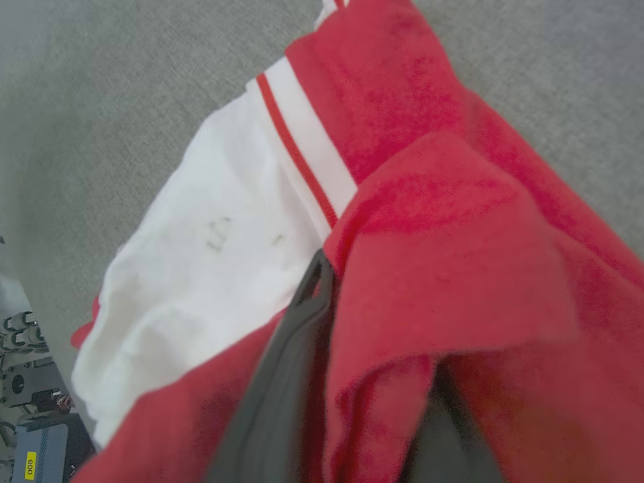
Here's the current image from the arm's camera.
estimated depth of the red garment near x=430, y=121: 96 mm
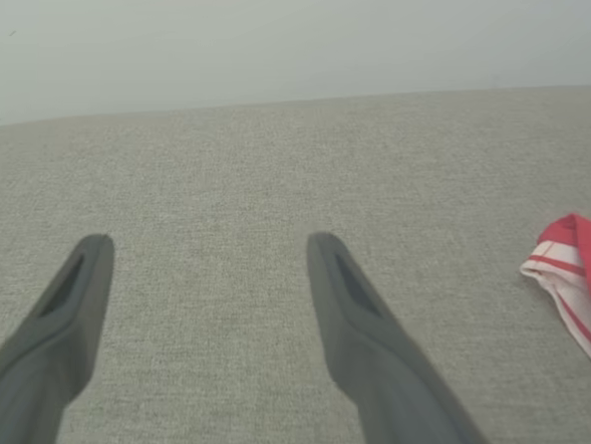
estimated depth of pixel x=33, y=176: 346 mm
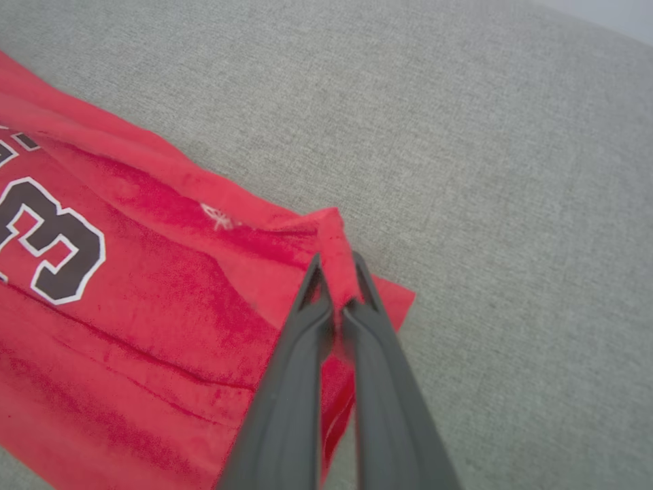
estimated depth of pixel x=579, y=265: 169 mm
